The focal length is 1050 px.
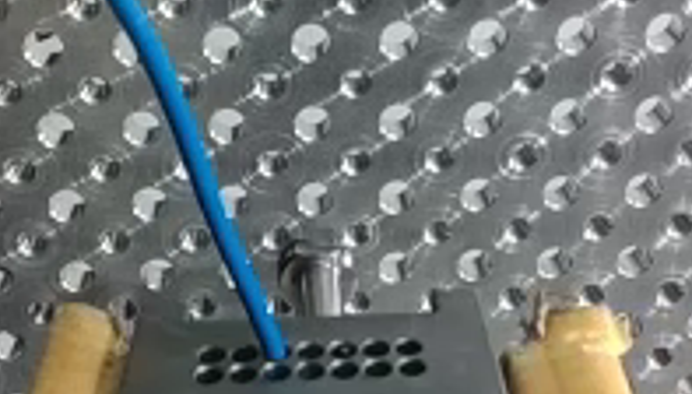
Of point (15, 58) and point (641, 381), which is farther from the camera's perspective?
point (641, 381)

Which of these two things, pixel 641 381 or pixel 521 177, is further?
pixel 641 381

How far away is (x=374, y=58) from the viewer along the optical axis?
0.786ft

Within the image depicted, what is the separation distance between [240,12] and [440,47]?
1.80 inches

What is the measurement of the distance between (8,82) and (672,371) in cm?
18.4

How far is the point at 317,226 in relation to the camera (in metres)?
0.259

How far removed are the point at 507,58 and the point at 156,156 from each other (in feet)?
0.278

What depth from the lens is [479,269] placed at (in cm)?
26.9

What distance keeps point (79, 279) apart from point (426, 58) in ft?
0.338

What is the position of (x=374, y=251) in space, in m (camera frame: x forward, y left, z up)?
(0.263, -0.007, -0.014)

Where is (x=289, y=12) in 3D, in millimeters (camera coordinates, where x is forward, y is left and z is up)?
(234, 12, 41)

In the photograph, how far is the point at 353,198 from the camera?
0.839 ft

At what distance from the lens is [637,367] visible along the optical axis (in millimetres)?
283

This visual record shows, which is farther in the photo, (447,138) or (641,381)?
(641,381)

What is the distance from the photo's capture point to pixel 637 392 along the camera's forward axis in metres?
0.287

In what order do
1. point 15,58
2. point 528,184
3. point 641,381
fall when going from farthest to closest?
point 641,381 > point 528,184 > point 15,58

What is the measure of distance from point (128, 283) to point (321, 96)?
0.228 feet

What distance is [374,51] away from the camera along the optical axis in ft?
0.784

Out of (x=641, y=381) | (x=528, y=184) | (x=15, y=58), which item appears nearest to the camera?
(x=15, y=58)

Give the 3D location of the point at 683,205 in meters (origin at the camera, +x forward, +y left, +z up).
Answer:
(0.261, -0.082, -0.002)

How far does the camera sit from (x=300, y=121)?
24.6 centimetres

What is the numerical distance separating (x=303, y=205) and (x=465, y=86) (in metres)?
0.048

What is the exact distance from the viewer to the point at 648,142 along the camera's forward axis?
0.253 metres
